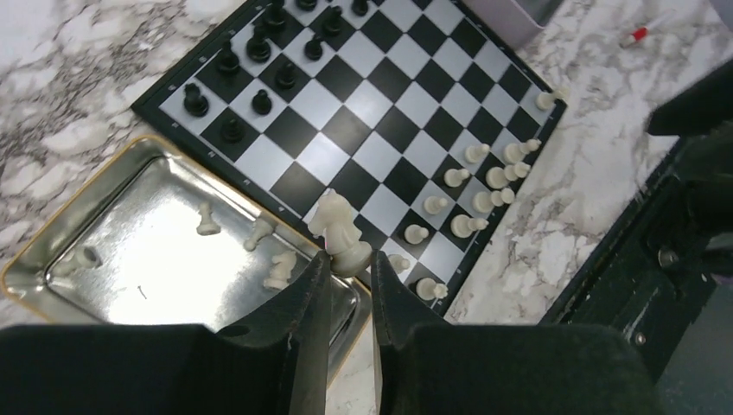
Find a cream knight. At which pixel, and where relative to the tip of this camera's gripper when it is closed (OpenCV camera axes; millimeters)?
[339, 226], offset (-4, -13, -12)

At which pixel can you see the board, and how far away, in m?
(372, 105), 0.314 m

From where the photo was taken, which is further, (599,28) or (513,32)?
(599,28)

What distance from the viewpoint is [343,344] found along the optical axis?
287 mm

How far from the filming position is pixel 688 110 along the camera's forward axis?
182 mm

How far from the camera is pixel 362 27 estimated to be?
1.055 ft

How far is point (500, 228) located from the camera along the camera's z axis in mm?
358

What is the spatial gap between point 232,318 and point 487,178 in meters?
0.242

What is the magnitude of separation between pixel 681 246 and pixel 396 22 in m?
0.401

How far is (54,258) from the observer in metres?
0.238

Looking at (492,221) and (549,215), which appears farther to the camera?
(549,215)

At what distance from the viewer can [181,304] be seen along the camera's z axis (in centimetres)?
26.2

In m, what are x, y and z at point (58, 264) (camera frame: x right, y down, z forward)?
(-0.201, 0.034, 0.239)

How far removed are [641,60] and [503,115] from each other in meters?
0.250

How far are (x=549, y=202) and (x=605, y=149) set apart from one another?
108 millimetres

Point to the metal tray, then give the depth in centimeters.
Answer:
[147, 259], 25.9 centimeters

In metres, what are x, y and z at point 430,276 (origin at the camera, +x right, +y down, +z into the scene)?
(0.050, 0.053, 0.310)

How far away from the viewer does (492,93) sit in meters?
0.356

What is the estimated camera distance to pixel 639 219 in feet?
1.372

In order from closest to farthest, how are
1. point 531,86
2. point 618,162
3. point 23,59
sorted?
point 23,59, point 531,86, point 618,162
